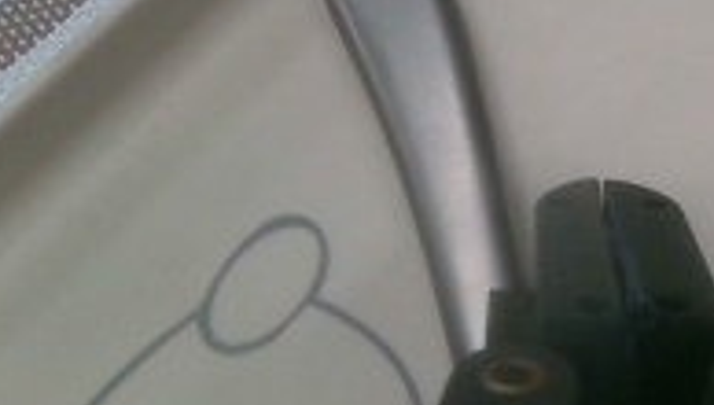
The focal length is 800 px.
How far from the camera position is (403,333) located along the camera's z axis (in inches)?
4.51

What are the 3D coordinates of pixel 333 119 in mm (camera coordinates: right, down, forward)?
(-3, -13, 125)

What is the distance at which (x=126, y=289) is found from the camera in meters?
0.125

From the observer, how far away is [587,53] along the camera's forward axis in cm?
11.9

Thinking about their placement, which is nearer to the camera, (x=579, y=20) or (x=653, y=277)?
(x=653, y=277)

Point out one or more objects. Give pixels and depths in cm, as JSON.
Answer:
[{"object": "cutlery handle", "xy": [421, 108], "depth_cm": 11.9}]

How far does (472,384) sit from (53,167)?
0.086m

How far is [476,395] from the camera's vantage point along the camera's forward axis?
2.48 inches

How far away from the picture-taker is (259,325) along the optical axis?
0.119 meters

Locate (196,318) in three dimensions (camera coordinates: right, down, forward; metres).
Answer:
(-0.022, 0.017, 0.122)

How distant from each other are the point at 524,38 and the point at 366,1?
25 millimetres

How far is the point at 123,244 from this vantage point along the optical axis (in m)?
0.127

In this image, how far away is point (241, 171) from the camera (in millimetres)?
126

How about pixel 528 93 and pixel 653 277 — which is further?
pixel 528 93

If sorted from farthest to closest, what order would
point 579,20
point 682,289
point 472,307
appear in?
1. point 579,20
2. point 472,307
3. point 682,289

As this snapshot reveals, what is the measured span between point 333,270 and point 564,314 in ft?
0.175

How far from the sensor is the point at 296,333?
11.8 cm
